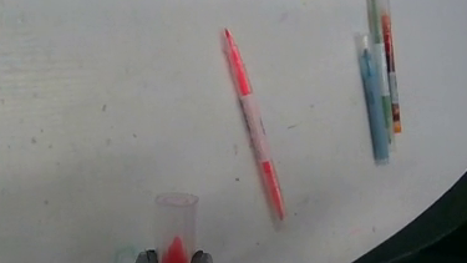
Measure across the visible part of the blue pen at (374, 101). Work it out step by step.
True size: about 12.1 cm
Edge pixels: (363, 33), (384, 164)
Size in pixels = sqrt((384 - 363)^2 + (164 - 33)^2) = 133 px
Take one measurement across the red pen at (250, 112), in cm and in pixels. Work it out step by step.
True size: about 13.8 cm
Edge pixels: (227, 28), (281, 219)
Size in pixels = sqrt((281 - 227)^2 + (219 - 28)^2) = 198 px
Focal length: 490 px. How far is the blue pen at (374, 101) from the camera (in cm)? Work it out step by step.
Distance from the camera = focal length * true size / size in pixels = 490 * 12.1 / 133 = 44.6 cm
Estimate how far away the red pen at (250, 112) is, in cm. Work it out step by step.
Distance from the camera = focal length * true size / size in pixels = 490 * 13.8 / 198 = 34.2 cm
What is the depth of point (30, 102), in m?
0.238
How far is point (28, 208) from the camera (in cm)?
23.5
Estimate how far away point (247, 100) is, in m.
0.330
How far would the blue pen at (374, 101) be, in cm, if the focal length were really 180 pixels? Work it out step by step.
Distance from the camera = focal length * true size / size in pixels = 180 * 12.1 / 133 = 16.4 cm
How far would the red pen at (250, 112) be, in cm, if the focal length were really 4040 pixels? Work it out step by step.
Distance from the camera = focal length * true size / size in pixels = 4040 * 13.8 / 198 = 281.6 cm
